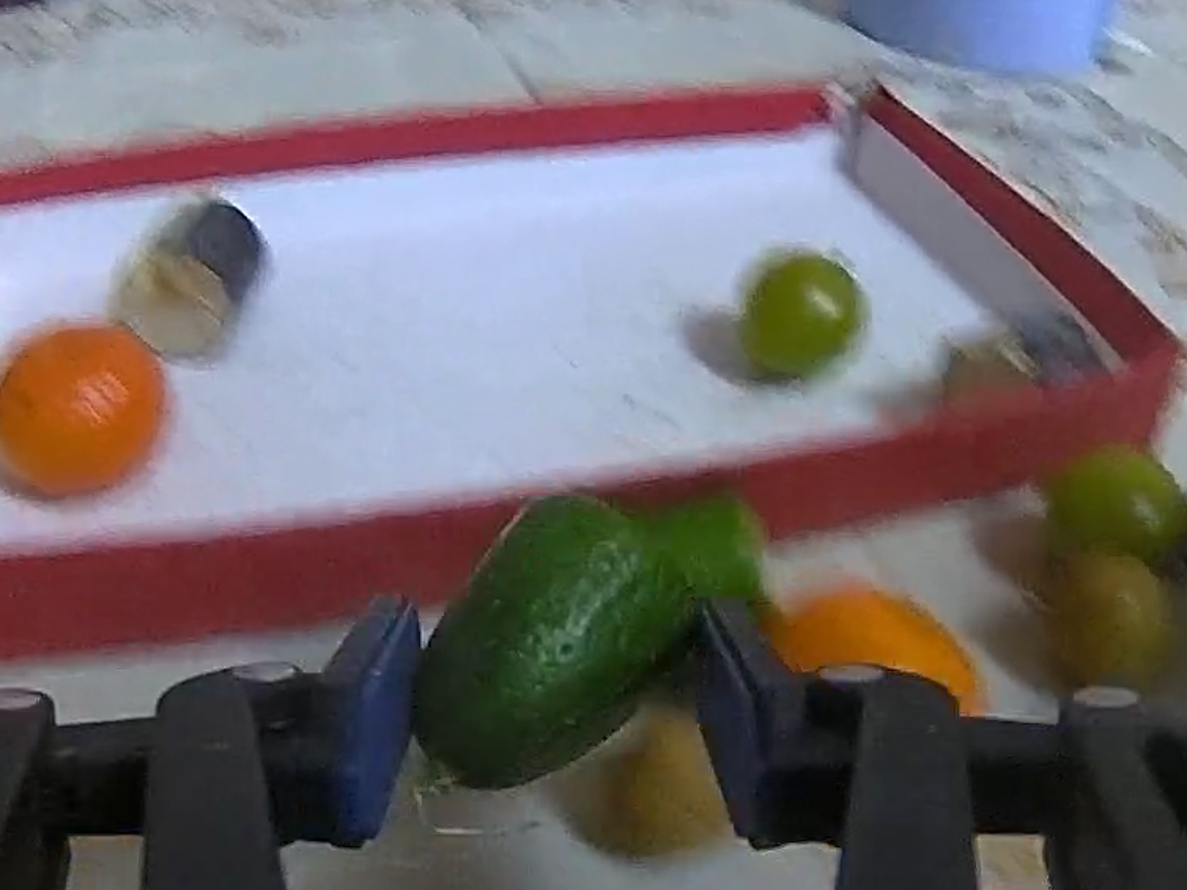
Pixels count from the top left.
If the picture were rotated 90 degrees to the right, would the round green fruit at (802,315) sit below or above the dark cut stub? below
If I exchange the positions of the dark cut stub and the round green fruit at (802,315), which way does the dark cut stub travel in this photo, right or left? right
